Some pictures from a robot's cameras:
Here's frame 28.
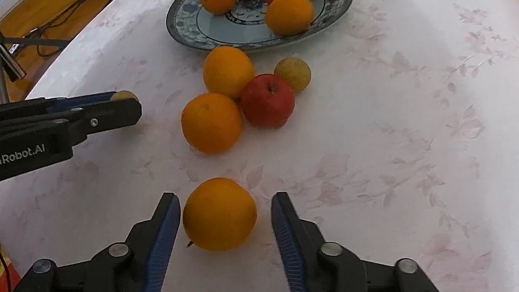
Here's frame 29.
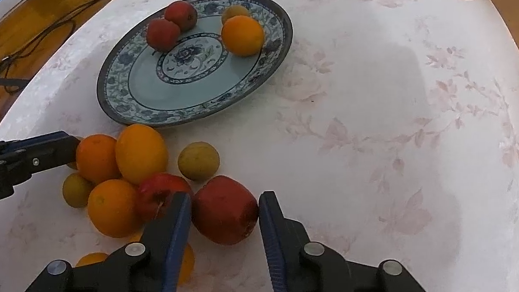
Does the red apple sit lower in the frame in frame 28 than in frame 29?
no
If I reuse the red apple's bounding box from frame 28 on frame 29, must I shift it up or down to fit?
down
